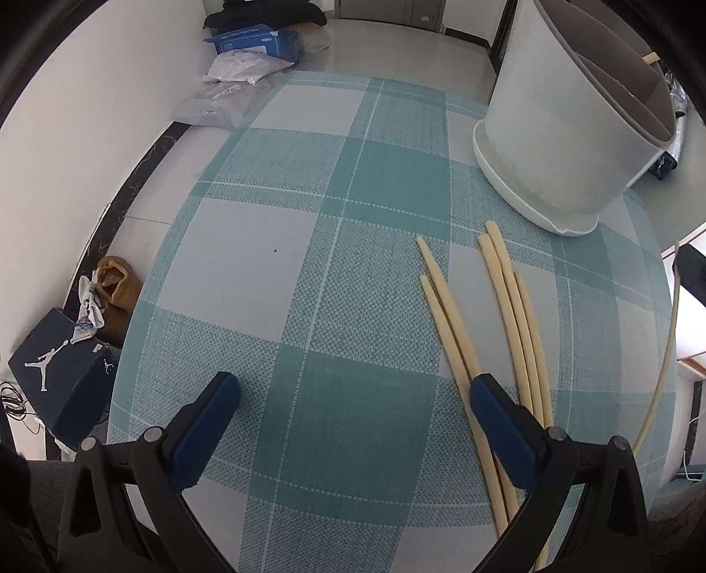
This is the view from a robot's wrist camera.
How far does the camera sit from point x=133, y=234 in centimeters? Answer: 61.3 cm
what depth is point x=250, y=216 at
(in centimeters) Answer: 13.6 cm
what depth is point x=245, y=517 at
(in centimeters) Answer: 8.8 cm
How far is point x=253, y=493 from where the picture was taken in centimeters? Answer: 9.3 cm
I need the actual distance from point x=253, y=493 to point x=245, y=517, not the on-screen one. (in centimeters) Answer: 1.5 cm
